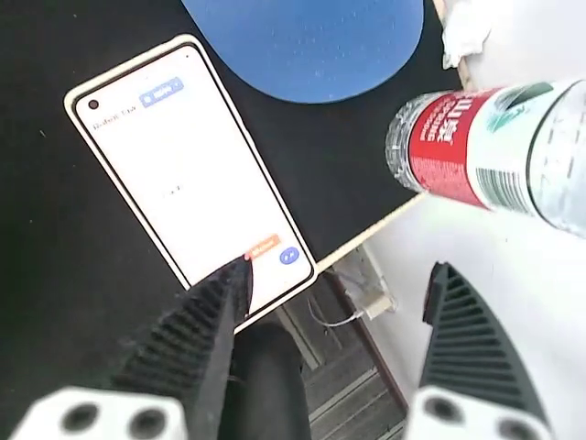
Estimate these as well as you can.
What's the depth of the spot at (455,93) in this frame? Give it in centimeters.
24.2 centimeters
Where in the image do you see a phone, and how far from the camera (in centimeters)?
(183,156), 23.2 centimeters
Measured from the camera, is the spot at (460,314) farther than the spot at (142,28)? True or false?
false
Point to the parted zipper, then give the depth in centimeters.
I don't see any parted zipper in this image.
